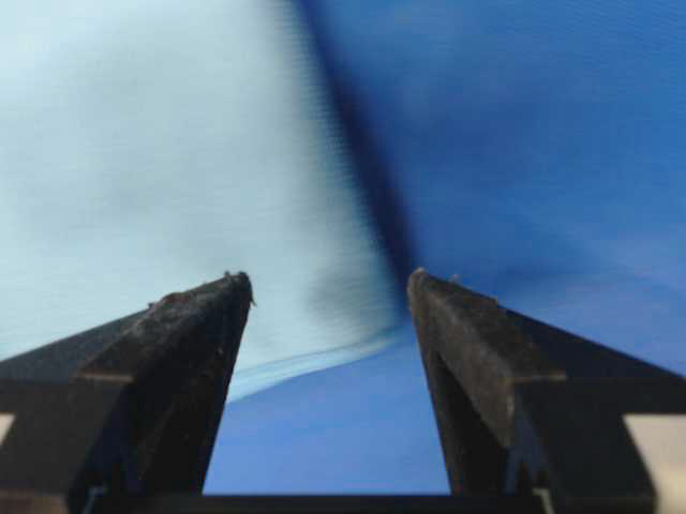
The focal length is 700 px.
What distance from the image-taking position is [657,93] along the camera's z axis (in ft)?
0.603

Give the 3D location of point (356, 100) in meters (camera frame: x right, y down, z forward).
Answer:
(0.005, -0.046, 0.193)

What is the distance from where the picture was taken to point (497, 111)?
0.621ft

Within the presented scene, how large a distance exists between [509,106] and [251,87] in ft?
0.230

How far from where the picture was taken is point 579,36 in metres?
0.185

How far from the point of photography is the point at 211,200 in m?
0.195

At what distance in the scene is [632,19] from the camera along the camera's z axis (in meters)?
0.183

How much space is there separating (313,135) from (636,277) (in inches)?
3.78

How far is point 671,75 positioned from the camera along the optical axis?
18.3 centimetres

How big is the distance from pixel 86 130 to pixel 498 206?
11.7 centimetres

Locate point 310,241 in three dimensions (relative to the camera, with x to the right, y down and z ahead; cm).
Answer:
(-0.8, -0.7, 19.4)

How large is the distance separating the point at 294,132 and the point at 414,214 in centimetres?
4.0

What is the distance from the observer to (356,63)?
0.192 m

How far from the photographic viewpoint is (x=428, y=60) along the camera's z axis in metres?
0.190

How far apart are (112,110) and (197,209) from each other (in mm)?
36

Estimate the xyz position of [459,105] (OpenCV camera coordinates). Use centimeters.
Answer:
(3.3, -4.4, 19.0)

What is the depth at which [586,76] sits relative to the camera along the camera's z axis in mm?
186

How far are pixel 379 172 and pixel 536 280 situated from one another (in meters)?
0.052
